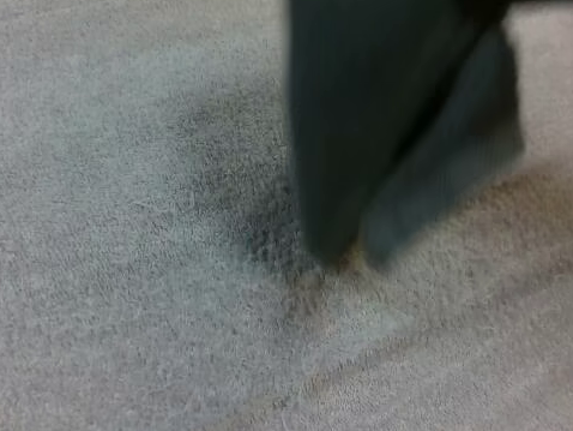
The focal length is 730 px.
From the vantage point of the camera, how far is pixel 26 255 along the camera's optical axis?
377 millimetres

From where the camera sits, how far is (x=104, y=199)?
408mm

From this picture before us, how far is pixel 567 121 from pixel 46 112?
372 millimetres

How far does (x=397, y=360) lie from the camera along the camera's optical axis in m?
0.405

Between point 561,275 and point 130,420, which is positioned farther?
point 561,275

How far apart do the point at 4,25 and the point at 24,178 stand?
11.3 cm

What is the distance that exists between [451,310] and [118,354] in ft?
0.646

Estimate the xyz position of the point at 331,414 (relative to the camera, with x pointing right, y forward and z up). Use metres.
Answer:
(0.023, 0.376, -0.103)

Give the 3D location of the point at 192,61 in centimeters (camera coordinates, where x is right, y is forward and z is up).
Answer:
(-6.1, 48.4, 10.0)

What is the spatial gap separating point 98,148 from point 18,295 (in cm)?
10.3

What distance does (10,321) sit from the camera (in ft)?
1.169

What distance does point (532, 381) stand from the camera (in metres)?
0.426

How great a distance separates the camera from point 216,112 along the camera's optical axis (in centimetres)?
46.6

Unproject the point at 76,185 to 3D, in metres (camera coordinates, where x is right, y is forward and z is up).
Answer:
(-0.116, 0.408, 0.016)

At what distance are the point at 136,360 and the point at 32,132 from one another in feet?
0.484

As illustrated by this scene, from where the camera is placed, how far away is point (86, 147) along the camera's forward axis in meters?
0.423

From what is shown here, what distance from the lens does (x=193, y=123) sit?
0.456 metres

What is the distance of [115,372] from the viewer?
35.6 cm

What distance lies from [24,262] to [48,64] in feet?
0.448
